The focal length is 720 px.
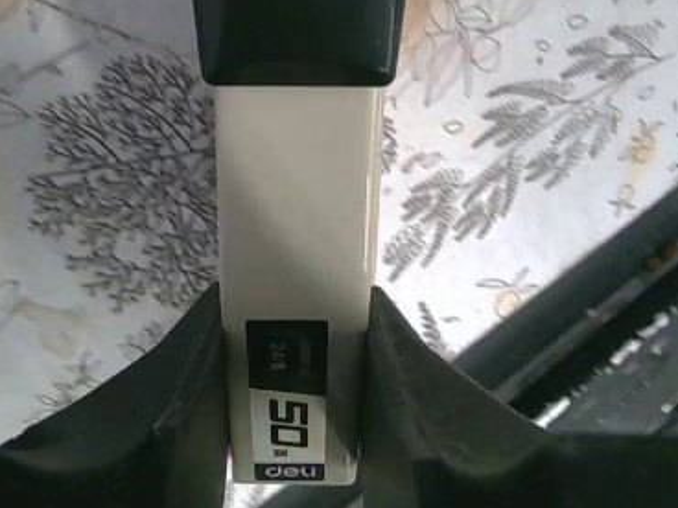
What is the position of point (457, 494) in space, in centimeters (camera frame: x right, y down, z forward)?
(0.7, 1.5, 4.7)

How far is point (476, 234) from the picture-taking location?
200mm

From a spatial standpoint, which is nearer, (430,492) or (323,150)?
(430,492)

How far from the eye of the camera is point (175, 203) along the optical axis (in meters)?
0.156

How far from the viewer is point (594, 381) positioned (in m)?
0.240

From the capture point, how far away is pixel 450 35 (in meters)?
0.176

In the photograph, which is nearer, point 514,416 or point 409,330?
point 514,416

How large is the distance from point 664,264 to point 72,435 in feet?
0.751

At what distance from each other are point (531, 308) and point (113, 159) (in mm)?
133

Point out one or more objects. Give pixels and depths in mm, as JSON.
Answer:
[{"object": "stapler", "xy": [293, 181], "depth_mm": 103}]

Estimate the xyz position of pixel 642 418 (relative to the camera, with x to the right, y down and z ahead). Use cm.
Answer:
(10.6, 5.8, 25.9)

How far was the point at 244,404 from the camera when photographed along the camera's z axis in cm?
12.0

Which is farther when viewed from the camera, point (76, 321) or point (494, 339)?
point (494, 339)

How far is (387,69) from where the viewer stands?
0.094m

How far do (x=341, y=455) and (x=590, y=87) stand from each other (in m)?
0.134

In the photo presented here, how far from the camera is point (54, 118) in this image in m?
0.139

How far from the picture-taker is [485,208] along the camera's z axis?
19.8 centimetres
